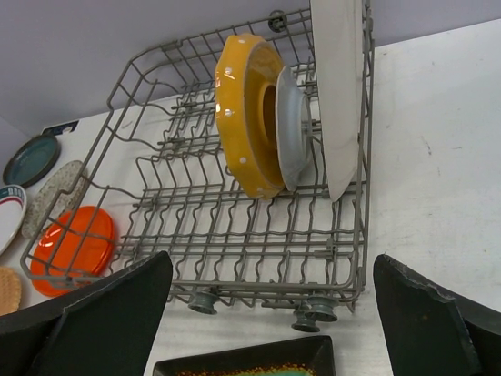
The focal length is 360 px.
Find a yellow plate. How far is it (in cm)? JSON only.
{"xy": [248, 67], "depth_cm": 36.0}
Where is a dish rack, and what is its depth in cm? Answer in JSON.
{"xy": [289, 250], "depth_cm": 43.5}
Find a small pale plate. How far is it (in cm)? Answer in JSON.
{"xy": [10, 198], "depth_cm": 69.5}
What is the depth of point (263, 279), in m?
0.44
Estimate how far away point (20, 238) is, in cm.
63.9
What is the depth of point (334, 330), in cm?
37.9
